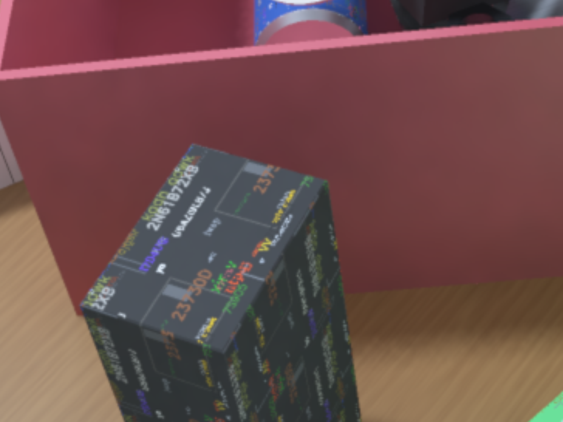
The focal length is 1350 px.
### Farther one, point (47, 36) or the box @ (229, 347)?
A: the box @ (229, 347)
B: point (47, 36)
B

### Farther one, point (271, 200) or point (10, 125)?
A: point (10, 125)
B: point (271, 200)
A

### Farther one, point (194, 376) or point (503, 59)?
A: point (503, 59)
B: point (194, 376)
A

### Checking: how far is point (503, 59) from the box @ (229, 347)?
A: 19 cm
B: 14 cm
A

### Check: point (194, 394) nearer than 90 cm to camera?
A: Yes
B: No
A

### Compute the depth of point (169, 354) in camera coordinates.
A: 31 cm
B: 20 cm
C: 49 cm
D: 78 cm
C

